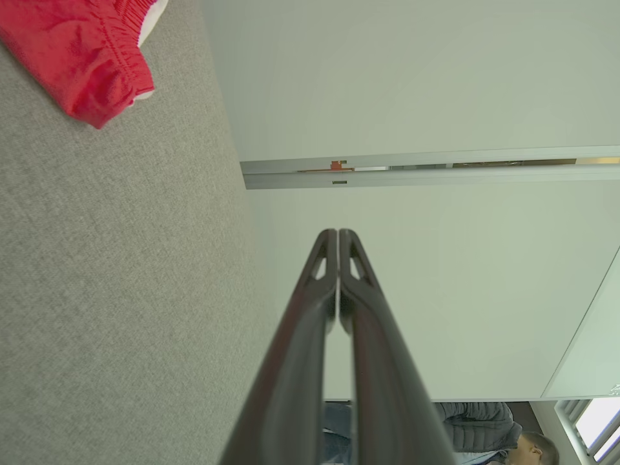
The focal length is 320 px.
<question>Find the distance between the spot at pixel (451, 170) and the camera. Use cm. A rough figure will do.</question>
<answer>72 cm</answer>
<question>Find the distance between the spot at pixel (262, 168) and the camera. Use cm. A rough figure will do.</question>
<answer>76 cm</answer>
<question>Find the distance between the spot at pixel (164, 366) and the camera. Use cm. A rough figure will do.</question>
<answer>24 cm</answer>
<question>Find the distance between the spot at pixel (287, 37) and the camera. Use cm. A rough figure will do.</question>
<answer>59 cm</answer>
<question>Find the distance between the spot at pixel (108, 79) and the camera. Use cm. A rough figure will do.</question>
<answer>16 cm</answer>
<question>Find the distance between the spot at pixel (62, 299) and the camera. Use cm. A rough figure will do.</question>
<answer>16 cm</answer>
